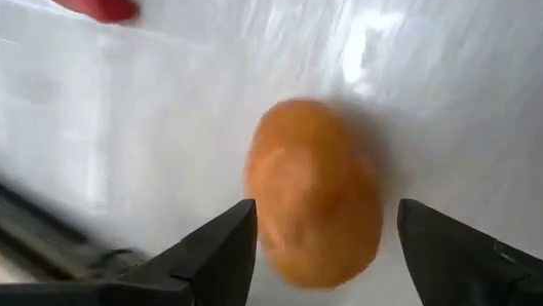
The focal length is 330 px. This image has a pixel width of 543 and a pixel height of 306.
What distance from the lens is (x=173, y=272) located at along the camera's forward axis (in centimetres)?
6.2

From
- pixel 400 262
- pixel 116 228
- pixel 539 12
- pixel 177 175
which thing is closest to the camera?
pixel 539 12

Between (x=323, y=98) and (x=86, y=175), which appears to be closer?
(x=323, y=98)

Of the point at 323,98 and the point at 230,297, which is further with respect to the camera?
the point at 323,98

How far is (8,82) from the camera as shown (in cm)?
33.1

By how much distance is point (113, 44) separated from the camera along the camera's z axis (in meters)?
0.259

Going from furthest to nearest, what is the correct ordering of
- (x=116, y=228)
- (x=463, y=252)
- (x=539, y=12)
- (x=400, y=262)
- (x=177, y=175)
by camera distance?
(x=116, y=228), (x=177, y=175), (x=400, y=262), (x=539, y=12), (x=463, y=252)

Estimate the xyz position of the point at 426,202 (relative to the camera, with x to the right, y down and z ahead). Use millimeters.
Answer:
(84, 27, 173)

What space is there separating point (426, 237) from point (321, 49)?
5.14 inches

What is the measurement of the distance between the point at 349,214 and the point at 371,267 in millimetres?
74

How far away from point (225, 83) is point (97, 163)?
0.151m

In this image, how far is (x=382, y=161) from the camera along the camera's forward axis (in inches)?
7.12

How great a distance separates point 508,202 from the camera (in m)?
0.154

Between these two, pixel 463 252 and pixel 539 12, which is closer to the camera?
pixel 463 252

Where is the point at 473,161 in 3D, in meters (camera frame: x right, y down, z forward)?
(0.102, 0.004, 0.159)

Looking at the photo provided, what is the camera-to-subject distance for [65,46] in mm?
285

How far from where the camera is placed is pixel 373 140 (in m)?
0.181

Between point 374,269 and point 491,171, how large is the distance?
86mm

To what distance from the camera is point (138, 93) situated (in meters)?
0.257

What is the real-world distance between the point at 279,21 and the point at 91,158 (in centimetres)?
20.7

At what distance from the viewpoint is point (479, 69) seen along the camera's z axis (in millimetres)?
151

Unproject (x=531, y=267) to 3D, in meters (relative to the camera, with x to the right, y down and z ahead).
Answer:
(0.049, 0.022, 0.058)

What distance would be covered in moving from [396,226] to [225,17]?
0.163 m
